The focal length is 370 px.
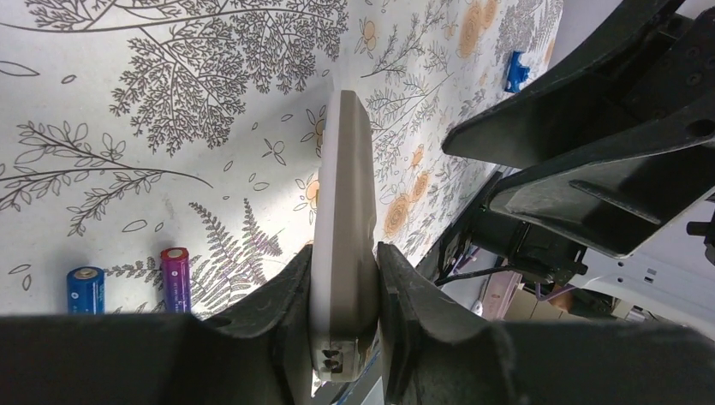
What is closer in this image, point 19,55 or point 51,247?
point 19,55

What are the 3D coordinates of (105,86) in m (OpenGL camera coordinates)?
(-0.077, 0.036, -0.112)

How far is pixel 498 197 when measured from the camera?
15.2 centimetres

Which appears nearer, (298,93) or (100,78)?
(100,78)

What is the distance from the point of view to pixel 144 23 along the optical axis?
0.115 meters

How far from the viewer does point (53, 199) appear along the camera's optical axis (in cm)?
11.1

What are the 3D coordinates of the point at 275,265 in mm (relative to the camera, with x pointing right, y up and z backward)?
(-47, -37, -212)

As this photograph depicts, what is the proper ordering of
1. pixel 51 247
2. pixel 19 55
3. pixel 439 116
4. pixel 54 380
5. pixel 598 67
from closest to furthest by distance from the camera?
pixel 54 380 < pixel 19 55 < pixel 51 247 < pixel 598 67 < pixel 439 116

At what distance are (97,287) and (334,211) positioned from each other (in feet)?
0.275

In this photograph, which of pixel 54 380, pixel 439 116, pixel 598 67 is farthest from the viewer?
pixel 439 116

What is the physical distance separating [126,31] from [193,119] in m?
0.035

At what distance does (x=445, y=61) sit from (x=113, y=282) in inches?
10.69

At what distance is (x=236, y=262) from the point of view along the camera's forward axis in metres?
0.185

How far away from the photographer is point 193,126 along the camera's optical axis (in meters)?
0.141

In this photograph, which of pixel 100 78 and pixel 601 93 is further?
pixel 601 93

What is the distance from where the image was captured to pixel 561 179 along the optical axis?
149 millimetres

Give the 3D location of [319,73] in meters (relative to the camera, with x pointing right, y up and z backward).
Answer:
(-0.019, 0.065, -0.186)

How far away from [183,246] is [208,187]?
27 mm

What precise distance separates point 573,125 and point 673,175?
54 millimetres

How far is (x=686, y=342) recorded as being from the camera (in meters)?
0.032

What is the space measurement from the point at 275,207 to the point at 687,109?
0.601ft

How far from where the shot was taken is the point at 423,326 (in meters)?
0.067

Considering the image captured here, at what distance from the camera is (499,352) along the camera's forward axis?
0.105 ft
